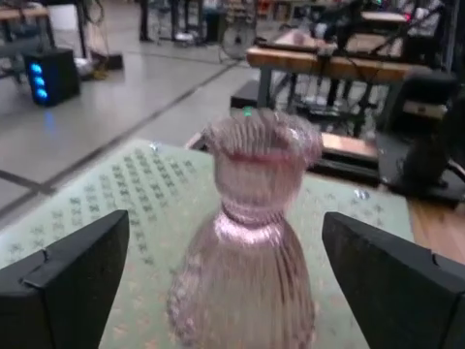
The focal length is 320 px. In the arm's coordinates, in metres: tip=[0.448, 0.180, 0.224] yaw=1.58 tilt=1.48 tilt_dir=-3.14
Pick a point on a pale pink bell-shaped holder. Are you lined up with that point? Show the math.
Pale pink bell-shaped holder: pixel (256, 233)
Spot straight below the gripper: (228, 232)
Error right in the picture ≈ 0.011 m
Error up in the picture ≈ 0.006 m
Picture right, in the arm's axes = (cos(yaw), sin(yaw)) = (cos(1.58), sin(1.58)) = (-0.009, 1.000)
Picture up, in the arm's axes = (-sin(yaw), cos(yaw)) = (-1.000, -0.009)
Move = error right × picture right + error up × picture up = 0.011 × (-0.009, 1.000) + 0.006 × (-1.000, -0.009) = (-0.006, 0.011) m
Goal = tip + move = (0.448, 0.180) + (-0.006, 0.011) = (0.442, 0.191) m
Distance to move = √((-0.006)² + 0.011²) = 0.013 m
Lined up (within 0.02 m)? 0.013 < 0.02, so yes
